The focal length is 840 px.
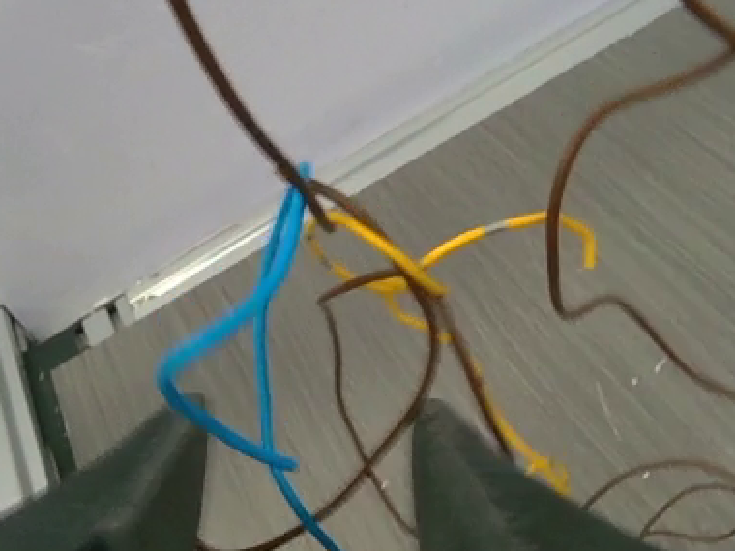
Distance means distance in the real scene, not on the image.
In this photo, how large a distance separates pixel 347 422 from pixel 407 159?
0.753 ft

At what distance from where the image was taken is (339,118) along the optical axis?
2.288 ft

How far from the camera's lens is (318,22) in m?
0.633

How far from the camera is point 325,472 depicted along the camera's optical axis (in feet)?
1.586

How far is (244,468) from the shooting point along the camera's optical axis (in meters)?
0.500

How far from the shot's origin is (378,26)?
0.661m

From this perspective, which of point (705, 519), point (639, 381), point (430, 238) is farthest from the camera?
point (430, 238)

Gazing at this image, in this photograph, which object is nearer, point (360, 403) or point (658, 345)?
point (658, 345)

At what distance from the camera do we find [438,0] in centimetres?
67.1

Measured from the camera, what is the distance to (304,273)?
0.588m

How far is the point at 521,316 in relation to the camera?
20.24 inches

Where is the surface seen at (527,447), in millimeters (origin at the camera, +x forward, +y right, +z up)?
(459, 87, -94)

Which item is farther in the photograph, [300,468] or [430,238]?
[430,238]

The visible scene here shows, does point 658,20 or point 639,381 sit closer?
point 639,381

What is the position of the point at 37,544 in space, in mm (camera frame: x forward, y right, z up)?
(78, -32, -26)

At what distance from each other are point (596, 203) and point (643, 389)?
0.142 meters

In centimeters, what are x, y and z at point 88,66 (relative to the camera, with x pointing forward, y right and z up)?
(57.1, -19.2, 14.3)

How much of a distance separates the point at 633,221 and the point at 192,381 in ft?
0.995

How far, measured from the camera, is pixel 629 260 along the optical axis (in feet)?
1.701

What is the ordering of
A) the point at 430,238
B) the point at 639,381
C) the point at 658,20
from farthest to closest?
the point at 658,20 > the point at 430,238 > the point at 639,381

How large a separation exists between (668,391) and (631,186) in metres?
0.155

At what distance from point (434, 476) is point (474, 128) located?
54.3 cm

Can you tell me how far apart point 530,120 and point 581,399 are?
9.31 inches
